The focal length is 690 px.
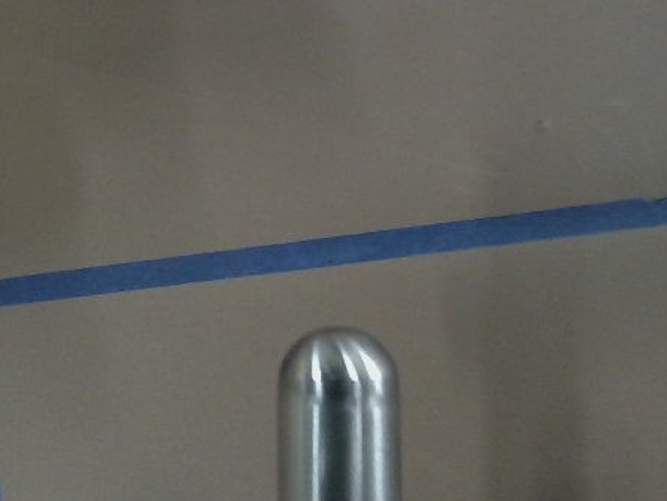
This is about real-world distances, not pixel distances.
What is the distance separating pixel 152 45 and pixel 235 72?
0.032 metres

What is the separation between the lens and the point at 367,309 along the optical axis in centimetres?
23.3

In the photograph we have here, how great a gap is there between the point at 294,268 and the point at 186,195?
0.046 meters

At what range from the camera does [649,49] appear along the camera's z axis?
232 millimetres

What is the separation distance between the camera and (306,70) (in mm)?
238

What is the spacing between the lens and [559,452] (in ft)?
0.750

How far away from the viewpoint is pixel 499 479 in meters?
0.229

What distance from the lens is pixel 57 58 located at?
9.54 inches

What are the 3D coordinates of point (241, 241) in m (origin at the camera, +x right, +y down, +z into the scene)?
(-0.032, -0.003, 0.236)

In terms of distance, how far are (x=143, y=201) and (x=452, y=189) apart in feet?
0.349

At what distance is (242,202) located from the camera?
23.7cm

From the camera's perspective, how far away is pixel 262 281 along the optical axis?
0.236 metres

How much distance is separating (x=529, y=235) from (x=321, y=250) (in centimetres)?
6.9

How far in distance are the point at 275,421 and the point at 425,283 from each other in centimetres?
6.8

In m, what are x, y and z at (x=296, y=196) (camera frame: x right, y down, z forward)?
(-0.013, -0.018, 0.236)

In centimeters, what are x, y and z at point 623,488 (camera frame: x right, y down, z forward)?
(9.2, 7.5, 22.7)

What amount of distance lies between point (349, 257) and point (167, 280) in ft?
0.209

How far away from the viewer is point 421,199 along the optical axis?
234 millimetres
